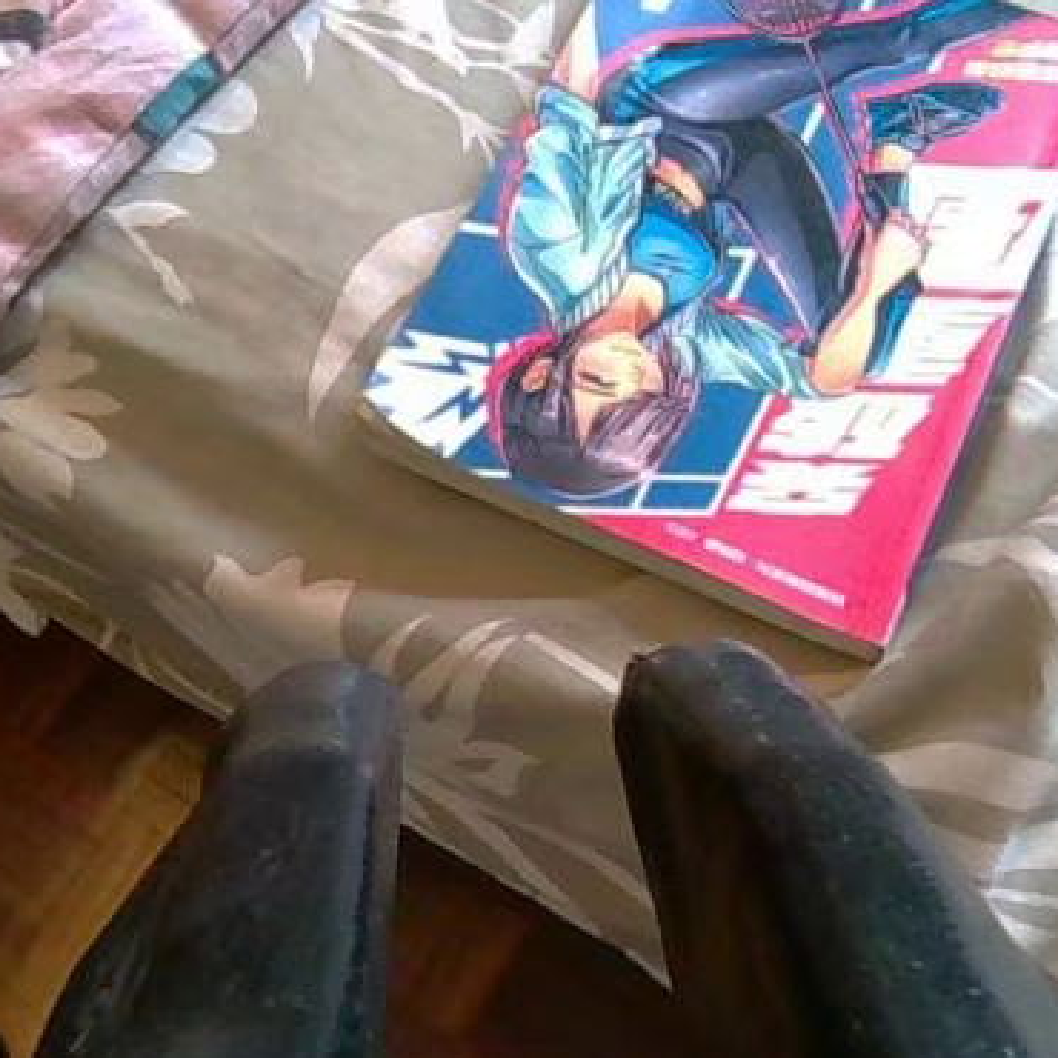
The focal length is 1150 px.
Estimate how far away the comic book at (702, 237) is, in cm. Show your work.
Physical size ≈ 14.5 cm
Opposite edges: (502, 160), (995, 351)
Size in the image = √((995 − 502)² + (351 − 160)²) = 529 px
Depth = focal length × physical size / size in the image = 1150 × 14.5 / 529 = 31.5 cm
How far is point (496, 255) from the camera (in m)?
0.313
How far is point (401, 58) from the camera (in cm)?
33.7
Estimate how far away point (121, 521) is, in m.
0.343
